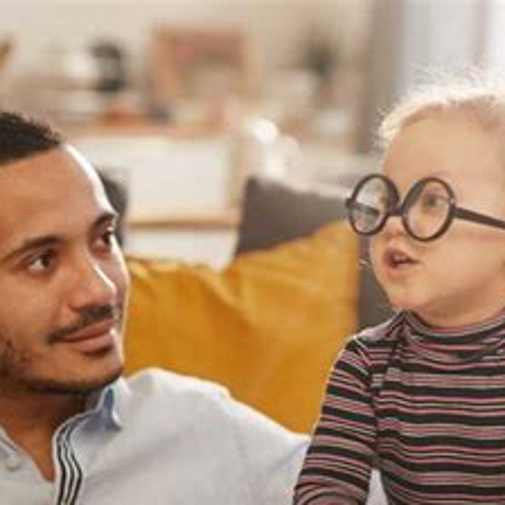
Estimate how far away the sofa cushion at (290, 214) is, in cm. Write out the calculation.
Edge pixels: (239, 214), (344, 214)
Real size ≈ 16.8 cm
Size in the image = 344 - 239 = 105 px
Focal length ≈ 1630 px
Depth = focal length × real size / size in the image = 1630 × 16.8 / 105 = 260.8 cm
